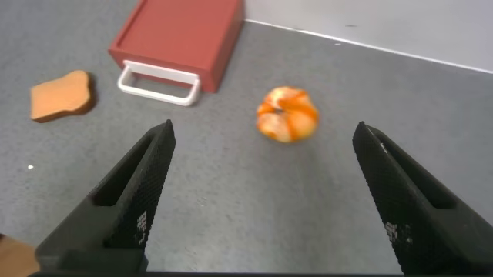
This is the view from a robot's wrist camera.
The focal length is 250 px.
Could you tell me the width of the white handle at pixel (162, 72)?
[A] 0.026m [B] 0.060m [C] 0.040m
[B]
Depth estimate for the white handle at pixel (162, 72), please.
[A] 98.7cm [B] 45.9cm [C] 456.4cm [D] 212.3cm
[B]
